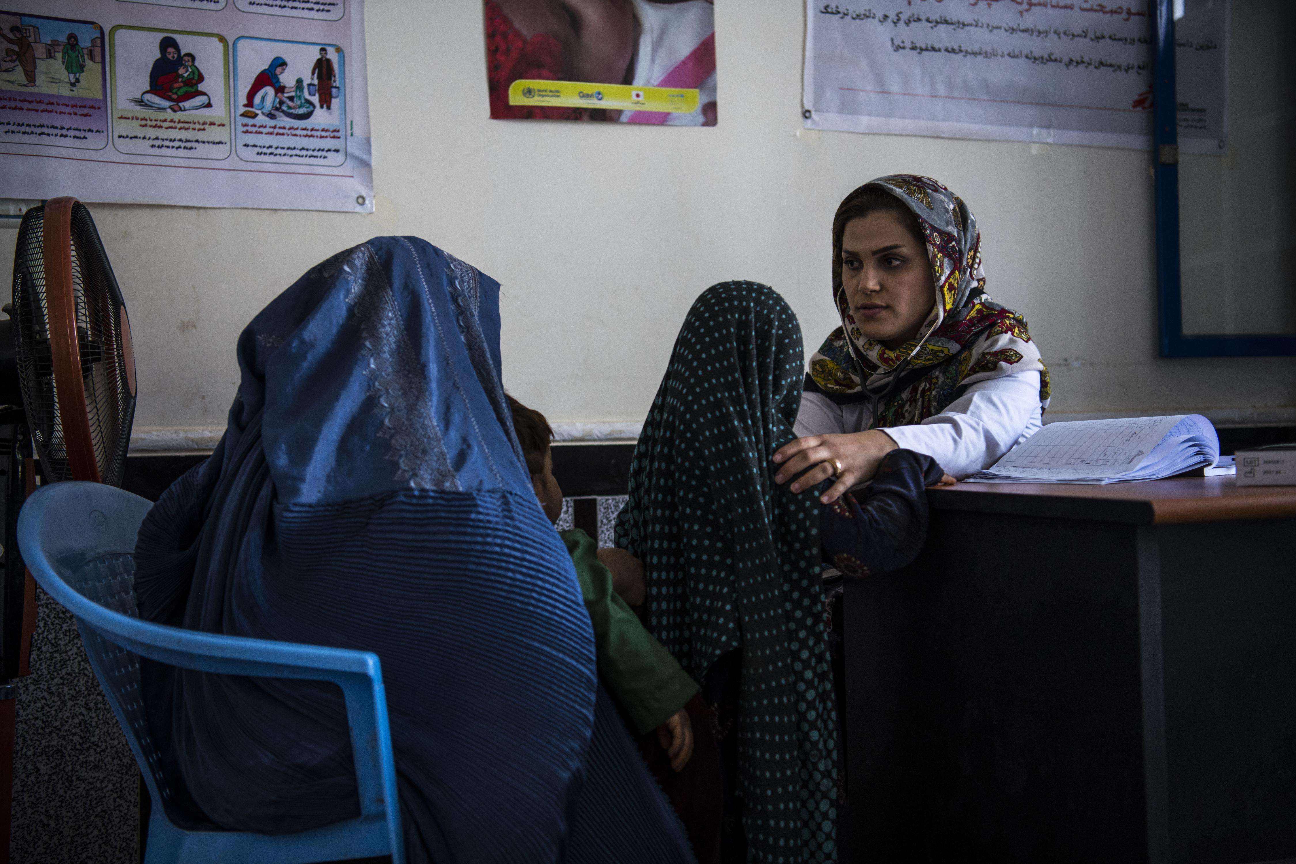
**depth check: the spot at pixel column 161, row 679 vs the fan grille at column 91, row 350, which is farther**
the fan grille at column 91, row 350

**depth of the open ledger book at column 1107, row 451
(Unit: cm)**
136.6 cm

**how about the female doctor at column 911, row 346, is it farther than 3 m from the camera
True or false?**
false

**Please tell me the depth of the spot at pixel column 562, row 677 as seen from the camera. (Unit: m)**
1.019 m

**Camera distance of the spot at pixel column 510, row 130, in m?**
2.025 m

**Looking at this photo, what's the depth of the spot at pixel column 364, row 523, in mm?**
1016 mm

